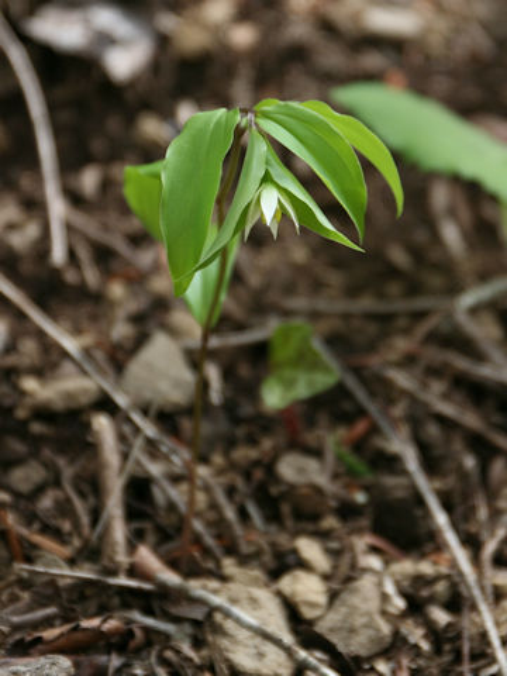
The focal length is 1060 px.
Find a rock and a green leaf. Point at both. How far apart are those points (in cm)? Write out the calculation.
Rock: at (57, 395), depth ≈ 39.3 cm
Green leaf: at (193, 189), depth ≈ 28.7 cm
Gap across the image ≈ 8.3 cm
Depth gap = 39.3 − 28.7 = 10.6 cm
Straight-line distance = √(gap across the image² + depth gap²) = √(8.3² + 10.6²) = 13.5 cm
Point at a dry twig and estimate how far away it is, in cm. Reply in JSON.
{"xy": [110, 493], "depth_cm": 37.0}
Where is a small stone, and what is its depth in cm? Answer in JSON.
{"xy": [358, 620], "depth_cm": 34.0}
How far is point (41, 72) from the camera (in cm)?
48.1
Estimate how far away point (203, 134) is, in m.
0.290
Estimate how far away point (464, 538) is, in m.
0.379
